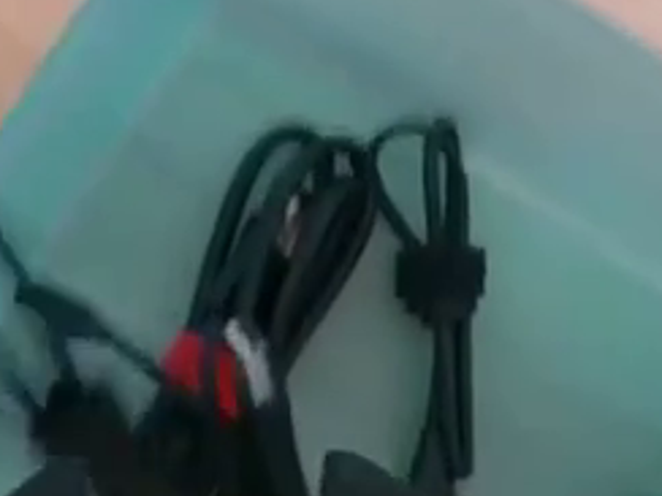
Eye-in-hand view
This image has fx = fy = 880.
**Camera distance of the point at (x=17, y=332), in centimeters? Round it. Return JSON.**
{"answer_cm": 22}

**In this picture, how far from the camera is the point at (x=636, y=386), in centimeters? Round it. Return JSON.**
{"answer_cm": 25}

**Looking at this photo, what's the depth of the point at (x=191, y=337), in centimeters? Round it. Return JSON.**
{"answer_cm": 20}

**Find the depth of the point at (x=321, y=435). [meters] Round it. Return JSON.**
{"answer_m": 0.23}

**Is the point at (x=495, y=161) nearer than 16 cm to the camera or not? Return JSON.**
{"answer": false}

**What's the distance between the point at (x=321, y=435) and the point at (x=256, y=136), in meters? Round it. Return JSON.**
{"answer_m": 0.08}

